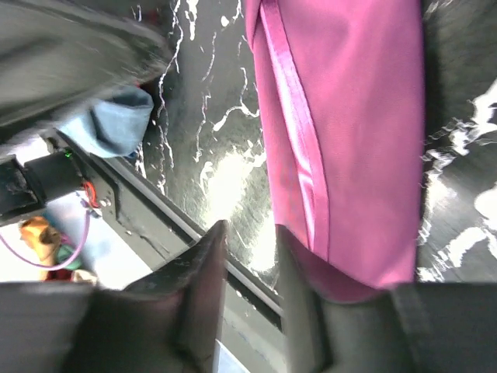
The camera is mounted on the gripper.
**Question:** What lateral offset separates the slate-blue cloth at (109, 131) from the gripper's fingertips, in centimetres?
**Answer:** 13 centimetres to the left

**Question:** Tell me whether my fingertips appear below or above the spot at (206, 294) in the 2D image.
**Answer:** above

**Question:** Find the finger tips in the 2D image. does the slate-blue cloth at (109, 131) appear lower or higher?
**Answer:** higher

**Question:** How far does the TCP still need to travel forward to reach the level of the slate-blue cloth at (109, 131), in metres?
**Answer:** about 0.14 metres

